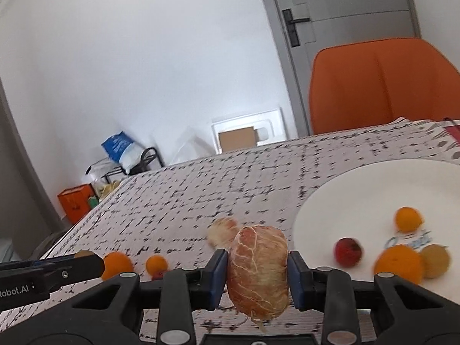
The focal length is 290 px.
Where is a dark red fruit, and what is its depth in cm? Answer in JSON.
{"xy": [347, 250], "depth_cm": 21.5}
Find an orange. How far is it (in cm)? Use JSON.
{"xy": [400, 260], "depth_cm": 17.3}
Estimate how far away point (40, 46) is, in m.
1.66
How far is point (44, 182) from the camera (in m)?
2.25
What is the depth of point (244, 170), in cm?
47.0
